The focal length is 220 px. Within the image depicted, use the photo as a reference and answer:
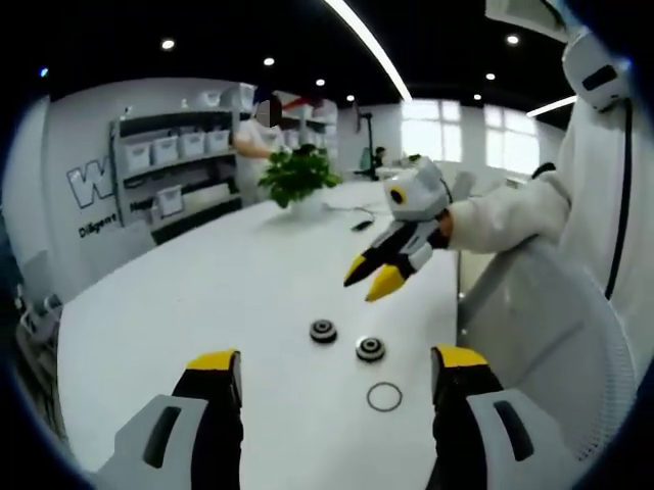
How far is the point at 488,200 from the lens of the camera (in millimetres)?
270

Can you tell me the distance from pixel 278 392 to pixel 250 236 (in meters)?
0.661

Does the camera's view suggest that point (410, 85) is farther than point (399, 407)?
Yes

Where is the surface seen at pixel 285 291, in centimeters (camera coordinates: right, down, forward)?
(-10.2, 8.8, 45.6)

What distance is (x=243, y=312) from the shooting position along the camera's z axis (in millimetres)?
394

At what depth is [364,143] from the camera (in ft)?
15.682

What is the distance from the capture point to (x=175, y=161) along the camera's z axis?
1.537 metres

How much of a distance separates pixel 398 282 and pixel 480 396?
0.188 m

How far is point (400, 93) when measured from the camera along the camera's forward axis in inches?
157.81

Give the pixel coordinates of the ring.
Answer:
(385, 396)

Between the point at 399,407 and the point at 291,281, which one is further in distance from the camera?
the point at 291,281

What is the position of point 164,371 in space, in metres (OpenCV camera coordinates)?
(-0.285, 0.204, 0.240)

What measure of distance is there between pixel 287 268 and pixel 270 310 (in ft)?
0.531

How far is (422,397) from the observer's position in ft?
0.695

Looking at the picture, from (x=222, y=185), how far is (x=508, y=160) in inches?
223.40

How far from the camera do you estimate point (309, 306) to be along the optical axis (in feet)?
1.328

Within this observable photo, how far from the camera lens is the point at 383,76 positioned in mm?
3453

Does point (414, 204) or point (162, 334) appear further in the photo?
point (162, 334)
